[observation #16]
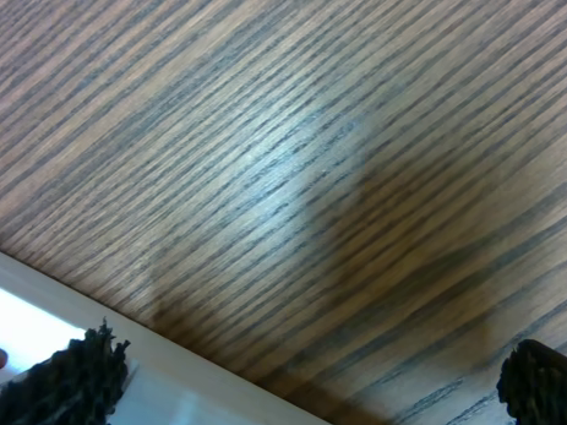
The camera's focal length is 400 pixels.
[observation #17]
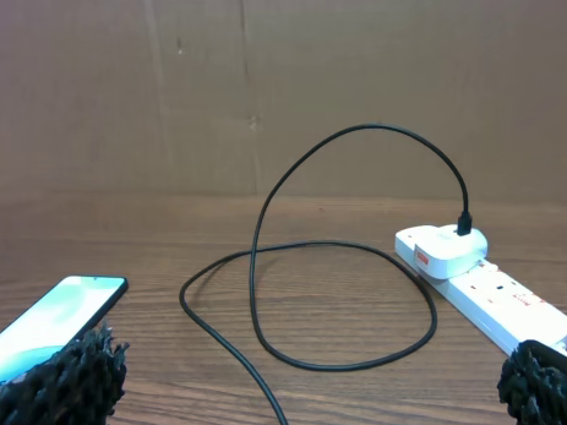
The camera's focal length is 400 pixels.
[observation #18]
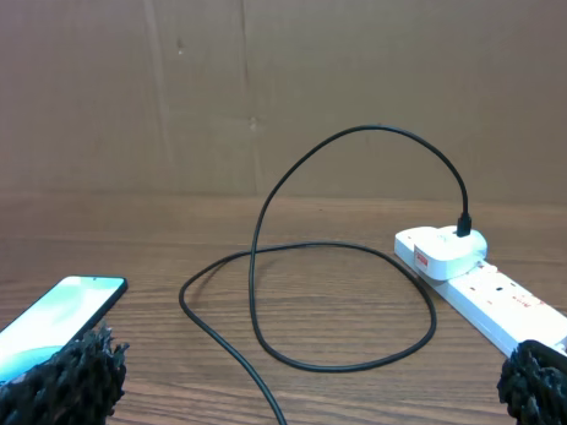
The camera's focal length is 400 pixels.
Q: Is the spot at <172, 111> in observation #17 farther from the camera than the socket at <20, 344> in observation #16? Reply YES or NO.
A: YES
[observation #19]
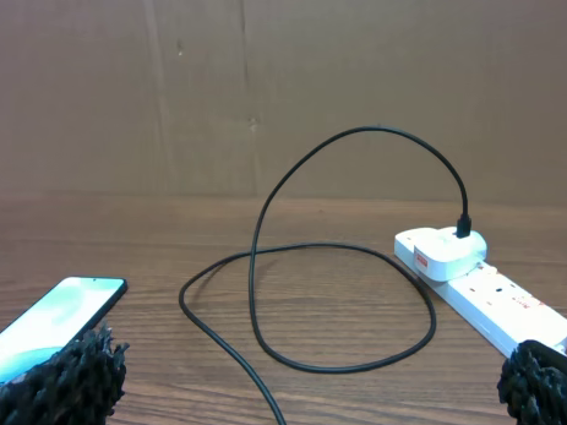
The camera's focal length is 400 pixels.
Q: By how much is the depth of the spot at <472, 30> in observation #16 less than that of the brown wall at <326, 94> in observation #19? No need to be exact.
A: 47 cm
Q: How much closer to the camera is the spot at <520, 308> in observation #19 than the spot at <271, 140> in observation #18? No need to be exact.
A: 29 cm
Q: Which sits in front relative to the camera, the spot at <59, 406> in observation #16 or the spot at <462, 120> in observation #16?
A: The spot at <59, 406> in observation #16
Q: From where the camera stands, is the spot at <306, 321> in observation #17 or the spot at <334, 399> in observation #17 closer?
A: The spot at <334, 399> in observation #17
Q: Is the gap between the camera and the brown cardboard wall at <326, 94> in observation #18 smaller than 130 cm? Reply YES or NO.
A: YES
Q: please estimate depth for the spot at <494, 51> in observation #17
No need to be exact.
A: 50 cm
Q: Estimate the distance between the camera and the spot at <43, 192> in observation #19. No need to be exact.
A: 73 cm
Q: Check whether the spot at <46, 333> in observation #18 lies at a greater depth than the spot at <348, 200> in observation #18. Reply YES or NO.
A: NO
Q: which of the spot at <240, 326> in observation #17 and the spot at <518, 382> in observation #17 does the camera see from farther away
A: The spot at <240, 326> in observation #17
